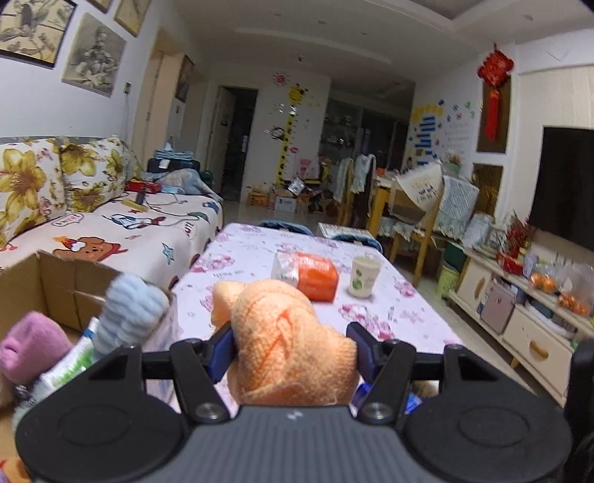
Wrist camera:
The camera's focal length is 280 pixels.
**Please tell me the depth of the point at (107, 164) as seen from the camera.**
Roughly 118.2cm.

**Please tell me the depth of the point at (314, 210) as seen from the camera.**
Roughly 447.6cm.

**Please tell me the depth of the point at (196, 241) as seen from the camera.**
Roughly 121.6cm.

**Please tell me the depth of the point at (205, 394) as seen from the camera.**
Roughly 6.4cm.

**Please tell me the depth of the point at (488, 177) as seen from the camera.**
Roughly 183.8cm.

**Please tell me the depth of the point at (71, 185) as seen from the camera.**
Roughly 98.5cm.

